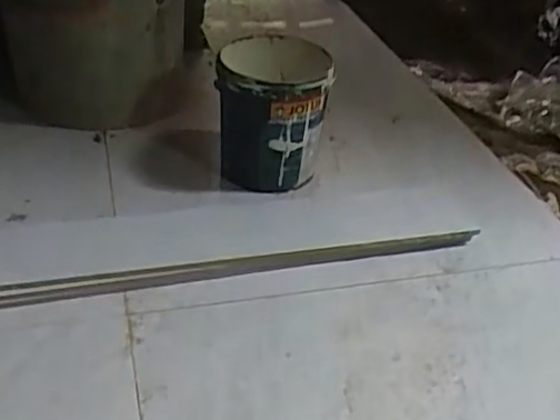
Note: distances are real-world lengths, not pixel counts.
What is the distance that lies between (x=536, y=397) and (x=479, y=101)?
765mm

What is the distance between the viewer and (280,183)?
93.2cm

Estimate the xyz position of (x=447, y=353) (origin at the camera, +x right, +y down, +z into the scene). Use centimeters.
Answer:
(17.6, 15.2, 70.4)

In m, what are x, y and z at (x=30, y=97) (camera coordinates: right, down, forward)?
(-0.421, -0.190, 1.106)

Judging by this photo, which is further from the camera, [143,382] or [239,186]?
[239,186]

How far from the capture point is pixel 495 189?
38.95 inches

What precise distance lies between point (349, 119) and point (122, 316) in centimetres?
57.0

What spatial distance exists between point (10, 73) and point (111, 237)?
0.446m

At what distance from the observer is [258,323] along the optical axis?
2.379 feet

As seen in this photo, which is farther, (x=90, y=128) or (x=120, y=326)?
(x=90, y=128)

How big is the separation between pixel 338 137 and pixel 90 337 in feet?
1.820

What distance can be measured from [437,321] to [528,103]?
0.690 m

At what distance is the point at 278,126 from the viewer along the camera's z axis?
0.852 metres

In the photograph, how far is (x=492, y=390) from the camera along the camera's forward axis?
675mm

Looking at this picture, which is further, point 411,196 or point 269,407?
point 411,196

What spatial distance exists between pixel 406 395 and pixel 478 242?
274 mm

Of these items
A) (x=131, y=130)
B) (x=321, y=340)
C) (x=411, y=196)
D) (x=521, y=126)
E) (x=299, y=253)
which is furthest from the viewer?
(x=521, y=126)

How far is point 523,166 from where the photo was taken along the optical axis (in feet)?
3.707

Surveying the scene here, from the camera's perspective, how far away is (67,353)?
0.670m

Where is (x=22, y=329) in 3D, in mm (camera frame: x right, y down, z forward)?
(-273, 127, 694)

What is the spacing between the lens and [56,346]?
2.221 ft

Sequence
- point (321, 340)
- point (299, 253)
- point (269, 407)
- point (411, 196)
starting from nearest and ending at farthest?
point (269, 407) < point (321, 340) < point (299, 253) < point (411, 196)

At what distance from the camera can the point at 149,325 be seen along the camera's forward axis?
71.5cm
